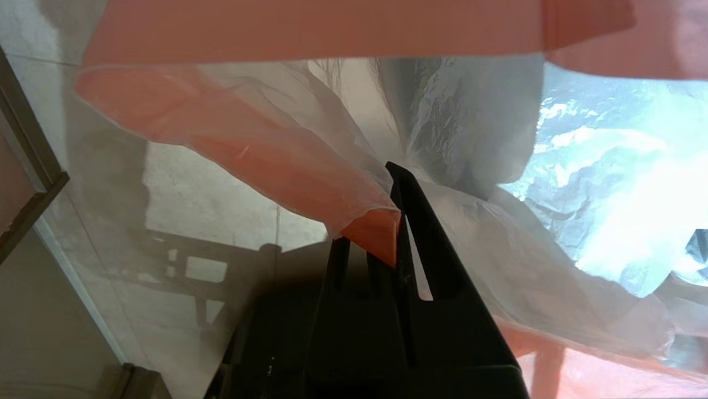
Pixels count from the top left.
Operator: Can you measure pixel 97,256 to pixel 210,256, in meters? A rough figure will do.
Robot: 0.23m
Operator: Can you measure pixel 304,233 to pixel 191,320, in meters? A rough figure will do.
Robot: 0.35m
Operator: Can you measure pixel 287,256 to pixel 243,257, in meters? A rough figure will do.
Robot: 0.07m
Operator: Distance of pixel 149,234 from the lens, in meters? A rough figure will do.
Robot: 0.64m
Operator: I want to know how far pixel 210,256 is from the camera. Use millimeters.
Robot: 637mm
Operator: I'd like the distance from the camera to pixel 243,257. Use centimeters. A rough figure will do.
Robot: 63cm
